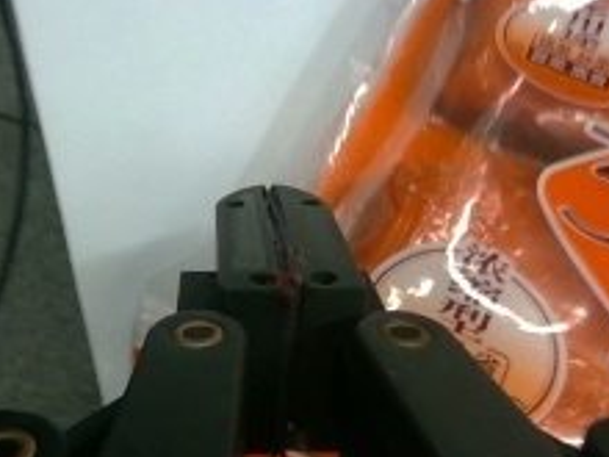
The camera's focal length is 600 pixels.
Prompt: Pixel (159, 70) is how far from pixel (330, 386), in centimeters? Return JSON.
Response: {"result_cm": 11.0}

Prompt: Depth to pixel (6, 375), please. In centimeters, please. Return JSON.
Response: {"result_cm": 83.3}

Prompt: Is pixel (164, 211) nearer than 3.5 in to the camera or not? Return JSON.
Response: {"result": false}

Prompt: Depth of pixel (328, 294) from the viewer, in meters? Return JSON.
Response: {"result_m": 0.078}

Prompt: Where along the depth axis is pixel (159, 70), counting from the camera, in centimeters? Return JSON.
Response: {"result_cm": 15.9}

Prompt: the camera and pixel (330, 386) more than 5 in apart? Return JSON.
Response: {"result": false}

